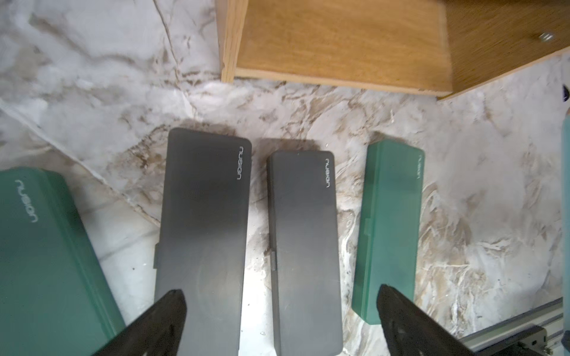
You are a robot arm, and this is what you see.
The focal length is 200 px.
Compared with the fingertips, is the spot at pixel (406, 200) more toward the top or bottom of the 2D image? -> The spot at pixel (406, 200) is closer to the top edge than the fingertips.
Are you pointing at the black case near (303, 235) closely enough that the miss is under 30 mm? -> no
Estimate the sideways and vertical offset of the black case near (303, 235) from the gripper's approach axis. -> Move 21 mm to the right and 40 mm down.
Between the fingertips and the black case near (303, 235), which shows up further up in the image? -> The black case near (303, 235) is further up in the image.
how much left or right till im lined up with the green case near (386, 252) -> Best guess: 120 mm to the right.
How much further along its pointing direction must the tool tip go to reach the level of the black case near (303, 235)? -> Around 90 mm forward.
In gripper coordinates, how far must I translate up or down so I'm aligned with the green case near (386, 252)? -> Move the gripper 79 mm down.
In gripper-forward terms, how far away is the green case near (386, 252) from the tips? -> About 108 mm, forward only.
